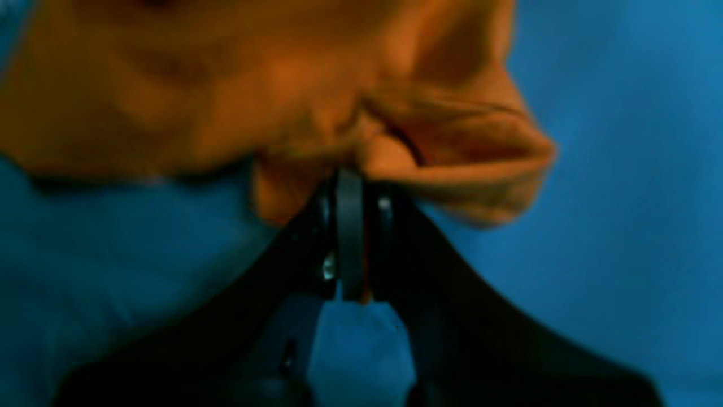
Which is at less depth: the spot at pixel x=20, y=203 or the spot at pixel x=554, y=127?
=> The spot at pixel x=554, y=127.
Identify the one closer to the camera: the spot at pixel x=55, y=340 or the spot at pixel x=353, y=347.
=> The spot at pixel x=353, y=347.
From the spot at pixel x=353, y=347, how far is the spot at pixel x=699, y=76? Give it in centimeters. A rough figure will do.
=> 23 centimetres.
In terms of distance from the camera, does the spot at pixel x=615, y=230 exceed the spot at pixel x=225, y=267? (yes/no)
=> No.
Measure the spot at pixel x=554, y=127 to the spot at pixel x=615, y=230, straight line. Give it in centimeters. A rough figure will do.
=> 6 centimetres.
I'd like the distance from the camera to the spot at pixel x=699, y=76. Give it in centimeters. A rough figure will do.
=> 15 centimetres.
